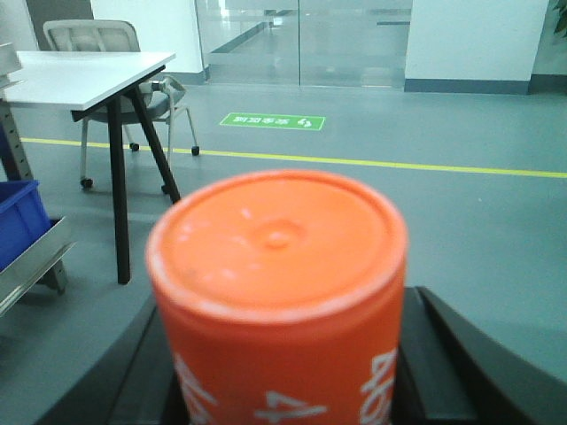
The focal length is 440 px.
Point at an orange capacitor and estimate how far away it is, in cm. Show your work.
Position in the image: (276, 257)
Endpoints: (156, 297), (402, 297)
Apparent size = 402 - 156 = 246 px
True size: about 4.1 cm
Depth = focal length * true size / apparent size = 440 * 4.1 / 246 = 7.3 cm
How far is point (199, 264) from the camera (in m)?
0.074
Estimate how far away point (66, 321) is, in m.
1.531
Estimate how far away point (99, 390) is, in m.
0.074
